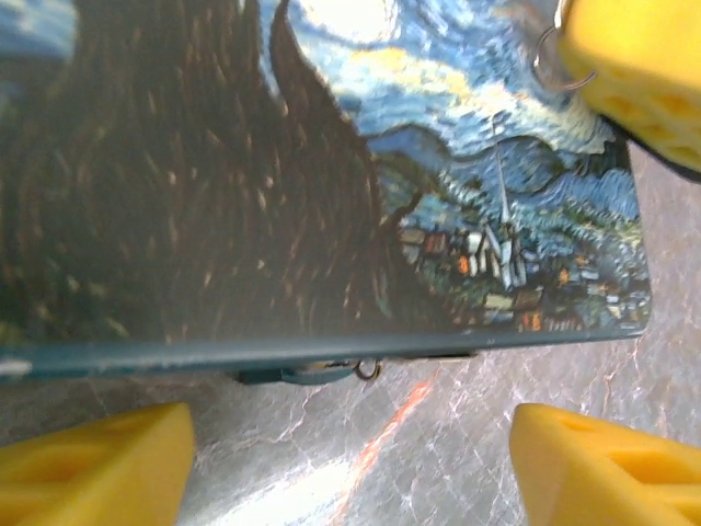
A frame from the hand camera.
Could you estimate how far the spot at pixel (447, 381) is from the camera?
Looks like 17.5 cm.
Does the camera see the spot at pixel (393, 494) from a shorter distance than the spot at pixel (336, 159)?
no
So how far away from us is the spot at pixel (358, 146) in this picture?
6.5 cm or so.
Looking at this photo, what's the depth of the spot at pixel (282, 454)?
The depth is 12.9 cm.
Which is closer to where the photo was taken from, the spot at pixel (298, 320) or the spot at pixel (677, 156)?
Should be the spot at pixel (298, 320).
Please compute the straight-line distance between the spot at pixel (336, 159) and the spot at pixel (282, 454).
approx 9.9 cm
